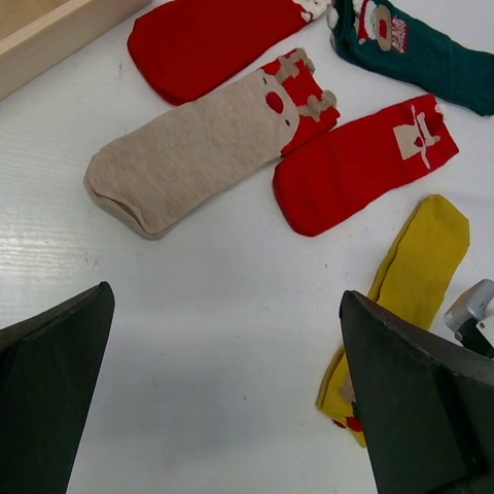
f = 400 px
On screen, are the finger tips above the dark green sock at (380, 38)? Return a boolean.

False.

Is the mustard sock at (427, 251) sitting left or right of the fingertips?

Compared with the jaws, the mustard sock at (427, 251) is off to the right.

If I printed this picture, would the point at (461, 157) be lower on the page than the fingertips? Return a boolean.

False.

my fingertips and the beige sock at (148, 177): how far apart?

The distance separating the beige sock at (148, 177) from the fingertips is 7.6 inches.

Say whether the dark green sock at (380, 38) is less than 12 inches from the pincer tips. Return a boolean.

False

